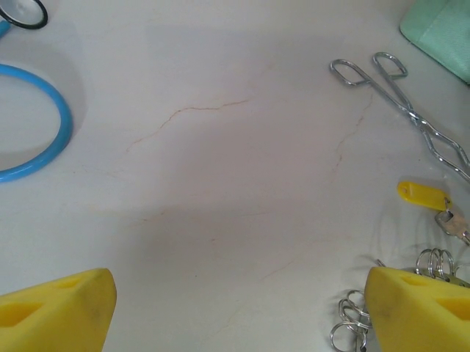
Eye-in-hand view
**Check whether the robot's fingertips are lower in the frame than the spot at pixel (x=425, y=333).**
No.

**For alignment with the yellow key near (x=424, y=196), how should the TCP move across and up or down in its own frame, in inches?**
6.6 in right and 2.2 in down.

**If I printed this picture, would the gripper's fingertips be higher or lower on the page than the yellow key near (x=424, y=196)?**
Lower.

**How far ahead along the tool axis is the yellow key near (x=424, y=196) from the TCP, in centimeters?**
15.6 cm.

